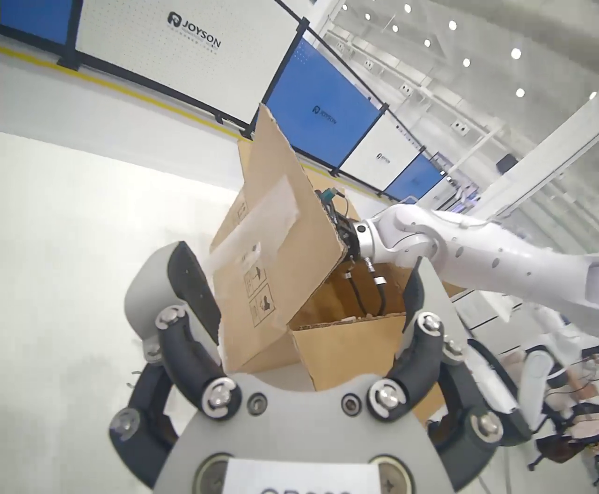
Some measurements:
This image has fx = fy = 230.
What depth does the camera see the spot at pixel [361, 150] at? 3.34 m
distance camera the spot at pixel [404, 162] 3.86 m
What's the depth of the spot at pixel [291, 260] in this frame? 0.20 m
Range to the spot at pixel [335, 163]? 3.36 m
